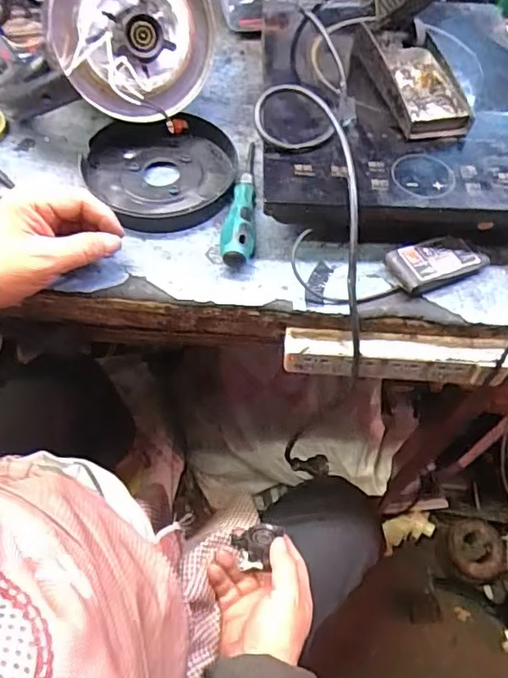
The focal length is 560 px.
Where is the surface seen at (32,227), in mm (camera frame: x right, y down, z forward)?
(-177, -89, 452)

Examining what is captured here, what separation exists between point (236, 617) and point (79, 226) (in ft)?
1.372

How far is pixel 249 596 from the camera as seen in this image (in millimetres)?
604

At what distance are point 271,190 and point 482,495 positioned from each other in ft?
3.102

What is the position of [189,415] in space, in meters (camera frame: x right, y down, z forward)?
(-0.127, 0.150, 1.131)

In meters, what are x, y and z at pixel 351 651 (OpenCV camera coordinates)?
(0.187, 0.598, 1.101)

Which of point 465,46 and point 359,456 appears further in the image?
point 359,456

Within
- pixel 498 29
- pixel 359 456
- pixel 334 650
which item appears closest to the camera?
pixel 498 29

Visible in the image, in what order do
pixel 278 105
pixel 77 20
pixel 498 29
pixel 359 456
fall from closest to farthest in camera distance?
pixel 77 20 < pixel 278 105 < pixel 498 29 < pixel 359 456

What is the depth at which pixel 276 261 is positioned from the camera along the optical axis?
53.6 cm

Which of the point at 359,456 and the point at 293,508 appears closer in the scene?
the point at 293,508

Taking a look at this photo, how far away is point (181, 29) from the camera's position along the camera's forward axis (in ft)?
1.762

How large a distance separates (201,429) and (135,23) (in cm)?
76.8

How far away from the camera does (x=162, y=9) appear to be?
0.520m

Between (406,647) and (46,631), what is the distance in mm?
1031

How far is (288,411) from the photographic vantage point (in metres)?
0.994

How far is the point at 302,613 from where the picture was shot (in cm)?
55.5

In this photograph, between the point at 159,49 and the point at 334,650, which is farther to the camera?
the point at 334,650

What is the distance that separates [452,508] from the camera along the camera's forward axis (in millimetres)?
1182

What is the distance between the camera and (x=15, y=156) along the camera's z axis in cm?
59.4

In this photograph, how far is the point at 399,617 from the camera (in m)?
1.138

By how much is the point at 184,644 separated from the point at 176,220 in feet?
1.204

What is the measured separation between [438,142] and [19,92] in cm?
42.1
